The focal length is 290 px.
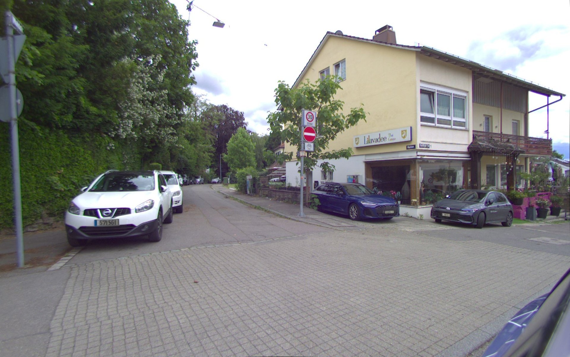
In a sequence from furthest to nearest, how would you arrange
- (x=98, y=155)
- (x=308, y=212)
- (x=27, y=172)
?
(x=308, y=212) > (x=98, y=155) > (x=27, y=172)

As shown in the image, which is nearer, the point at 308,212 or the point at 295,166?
the point at 308,212

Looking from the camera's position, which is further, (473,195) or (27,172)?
(473,195)

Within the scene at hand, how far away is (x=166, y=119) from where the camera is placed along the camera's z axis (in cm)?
1418

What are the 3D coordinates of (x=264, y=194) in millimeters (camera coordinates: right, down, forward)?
(-1089, 1200, 19319)

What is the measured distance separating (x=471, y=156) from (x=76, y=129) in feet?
55.5

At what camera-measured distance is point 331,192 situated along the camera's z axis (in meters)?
13.2

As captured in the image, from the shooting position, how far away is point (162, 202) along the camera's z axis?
23.1 feet

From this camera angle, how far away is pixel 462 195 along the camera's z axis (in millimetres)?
13292

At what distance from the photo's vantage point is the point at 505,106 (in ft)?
64.5

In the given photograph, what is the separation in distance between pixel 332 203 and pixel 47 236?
9924 mm

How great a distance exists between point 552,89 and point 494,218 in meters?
13.8

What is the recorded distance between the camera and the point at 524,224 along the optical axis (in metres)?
13.4

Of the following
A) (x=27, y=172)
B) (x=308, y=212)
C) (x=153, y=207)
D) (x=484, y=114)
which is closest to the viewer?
(x=153, y=207)

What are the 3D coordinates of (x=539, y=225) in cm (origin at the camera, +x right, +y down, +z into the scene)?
(1138, 214, 1300)

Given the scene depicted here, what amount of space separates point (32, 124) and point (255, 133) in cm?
5561

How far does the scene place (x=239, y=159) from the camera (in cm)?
4522

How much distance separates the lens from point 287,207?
13164mm

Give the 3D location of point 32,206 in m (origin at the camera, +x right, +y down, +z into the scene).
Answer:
(-6.32, 0.77, 7.51)

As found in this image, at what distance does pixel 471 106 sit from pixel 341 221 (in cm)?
1005

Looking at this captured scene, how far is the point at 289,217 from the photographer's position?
10857mm

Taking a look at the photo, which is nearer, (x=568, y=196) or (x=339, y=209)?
(x=339, y=209)

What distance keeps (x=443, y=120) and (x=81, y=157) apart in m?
14.7
